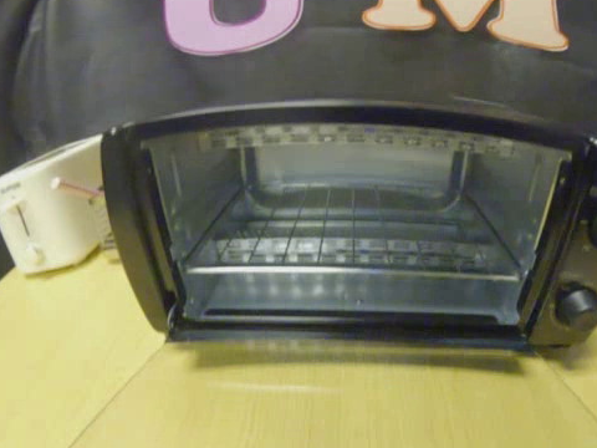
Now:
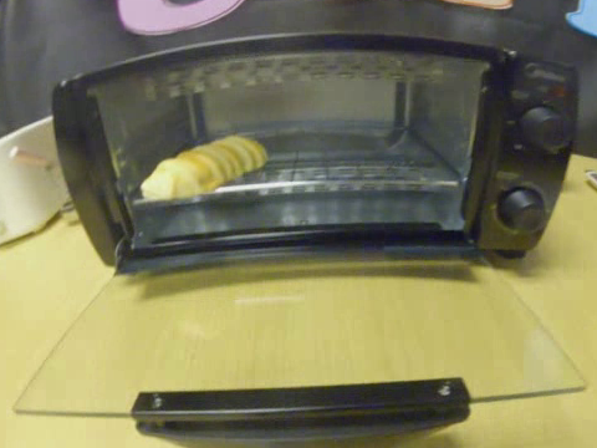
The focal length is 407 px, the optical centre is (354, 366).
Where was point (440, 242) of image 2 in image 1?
[495, 335]
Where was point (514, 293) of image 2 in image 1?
[560, 389]
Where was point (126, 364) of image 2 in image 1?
[175, 437]
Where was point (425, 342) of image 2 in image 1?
[472, 441]
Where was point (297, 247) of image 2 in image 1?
[351, 330]
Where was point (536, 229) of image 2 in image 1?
[590, 328]
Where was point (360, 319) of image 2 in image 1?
[411, 412]
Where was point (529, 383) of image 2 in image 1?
out of view
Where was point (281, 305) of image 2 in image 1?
[335, 391]
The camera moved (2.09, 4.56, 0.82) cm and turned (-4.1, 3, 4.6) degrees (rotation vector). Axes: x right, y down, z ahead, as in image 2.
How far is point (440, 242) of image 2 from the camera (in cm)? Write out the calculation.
In image 1: (495, 335)
Lens distortion: too large to triangulate
Estimated depth ≈ 26.6 cm
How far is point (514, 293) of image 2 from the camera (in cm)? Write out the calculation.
In image 1: (560, 389)
Lens distortion: too large to triangulate
Estimated depth ≈ 26.9 cm
